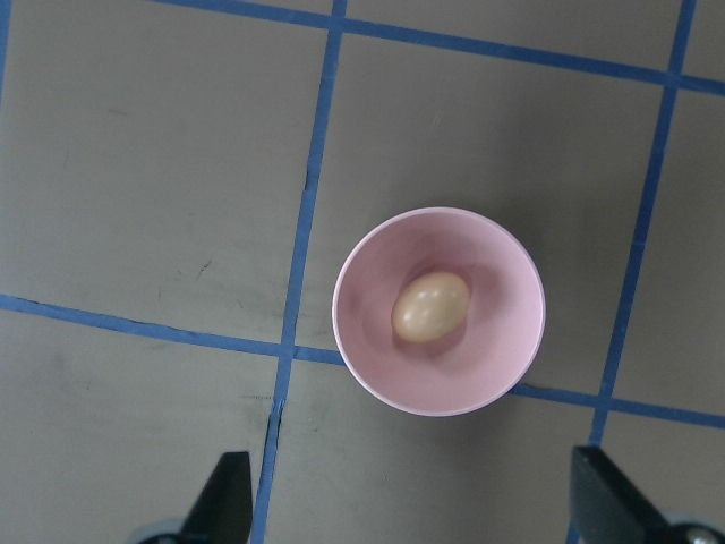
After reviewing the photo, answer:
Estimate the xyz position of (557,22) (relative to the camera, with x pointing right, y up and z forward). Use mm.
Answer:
(133, 173, 364)

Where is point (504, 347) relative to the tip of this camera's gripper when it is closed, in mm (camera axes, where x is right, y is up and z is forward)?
(81, 7, 193)

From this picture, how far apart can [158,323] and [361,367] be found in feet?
0.54

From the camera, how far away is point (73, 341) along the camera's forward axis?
396 millimetres

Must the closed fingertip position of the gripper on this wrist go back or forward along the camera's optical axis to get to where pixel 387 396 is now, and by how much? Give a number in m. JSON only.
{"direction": "forward", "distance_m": 0.178}

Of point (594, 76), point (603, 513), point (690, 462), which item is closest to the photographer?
point (603, 513)

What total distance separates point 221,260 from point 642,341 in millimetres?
316

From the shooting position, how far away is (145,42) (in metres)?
0.37

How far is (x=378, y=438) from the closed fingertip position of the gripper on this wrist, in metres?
0.25

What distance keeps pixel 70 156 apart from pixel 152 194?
6.5 cm

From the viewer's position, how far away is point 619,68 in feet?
1.20

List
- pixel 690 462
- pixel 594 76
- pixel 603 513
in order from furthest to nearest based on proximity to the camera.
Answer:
pixel 690 462 → pixel 594 76 → pixel 603 513

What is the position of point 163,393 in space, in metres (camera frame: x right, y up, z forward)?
(-0.155, -0.093, 0.398)

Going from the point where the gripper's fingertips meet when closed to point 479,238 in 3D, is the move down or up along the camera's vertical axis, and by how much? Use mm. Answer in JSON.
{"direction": "up", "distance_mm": 80}

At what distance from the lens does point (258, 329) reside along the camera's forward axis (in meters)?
0.39

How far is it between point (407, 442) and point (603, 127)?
270mm

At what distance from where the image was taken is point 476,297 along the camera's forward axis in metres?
0.38

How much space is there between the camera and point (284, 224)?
383mm

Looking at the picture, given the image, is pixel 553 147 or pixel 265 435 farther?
pixel 265 435

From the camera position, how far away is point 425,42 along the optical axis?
0.37 meters

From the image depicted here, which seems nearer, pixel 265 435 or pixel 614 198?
pixel 614 198

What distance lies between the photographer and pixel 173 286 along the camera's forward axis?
1.278ft

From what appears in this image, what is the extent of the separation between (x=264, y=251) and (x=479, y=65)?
0.665 ft

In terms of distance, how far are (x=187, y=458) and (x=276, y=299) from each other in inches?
5.63

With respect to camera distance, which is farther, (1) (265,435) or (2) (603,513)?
(1) (265,435)

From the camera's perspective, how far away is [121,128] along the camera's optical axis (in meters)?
0.38

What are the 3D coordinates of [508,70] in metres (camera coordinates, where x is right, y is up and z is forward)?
(0.099, 0.141, 0.368)
